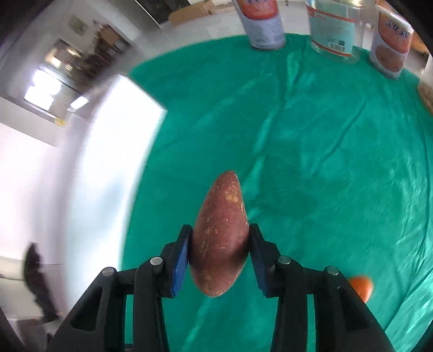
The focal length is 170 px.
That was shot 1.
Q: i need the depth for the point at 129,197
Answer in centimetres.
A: 21.8 centimetres
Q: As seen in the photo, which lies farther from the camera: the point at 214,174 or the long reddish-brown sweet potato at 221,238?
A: the point at 214,174
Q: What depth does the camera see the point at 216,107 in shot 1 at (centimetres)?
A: 20.8 centimetres
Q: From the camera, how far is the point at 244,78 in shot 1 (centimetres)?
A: 20.2 centimetres
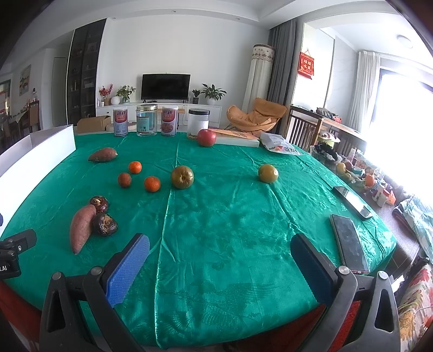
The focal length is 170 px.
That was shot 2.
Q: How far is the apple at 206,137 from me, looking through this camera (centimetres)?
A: 55.7 centimetres
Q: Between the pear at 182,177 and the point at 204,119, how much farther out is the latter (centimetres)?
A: 27.4 centimetres
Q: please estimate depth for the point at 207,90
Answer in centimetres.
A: 262.4 centimetres
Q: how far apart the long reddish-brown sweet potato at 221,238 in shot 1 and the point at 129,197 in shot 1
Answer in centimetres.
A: 18.2 centimetres
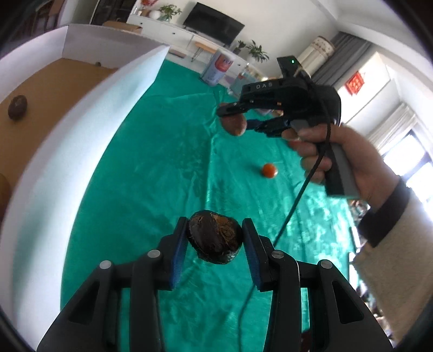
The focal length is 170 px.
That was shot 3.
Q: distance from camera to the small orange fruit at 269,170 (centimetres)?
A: 34.6 centimetres
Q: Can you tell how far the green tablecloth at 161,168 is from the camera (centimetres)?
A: 22.8 centimetres
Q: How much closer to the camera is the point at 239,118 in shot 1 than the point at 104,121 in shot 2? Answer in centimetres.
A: 200.4 centimetres
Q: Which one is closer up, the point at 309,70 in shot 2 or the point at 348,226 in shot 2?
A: the point at 348,226 in shot 2
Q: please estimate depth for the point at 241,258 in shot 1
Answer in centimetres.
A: 9.6 centimetres
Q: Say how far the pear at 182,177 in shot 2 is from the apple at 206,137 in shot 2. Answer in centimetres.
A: 27.5 centimetres
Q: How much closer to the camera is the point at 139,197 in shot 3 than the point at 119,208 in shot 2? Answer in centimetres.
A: 7.8 centimetres
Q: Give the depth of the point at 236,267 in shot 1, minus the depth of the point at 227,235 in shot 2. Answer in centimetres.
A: -16.6 centimetres
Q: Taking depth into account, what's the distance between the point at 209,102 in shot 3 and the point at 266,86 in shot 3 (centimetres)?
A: 26.1 centimetres
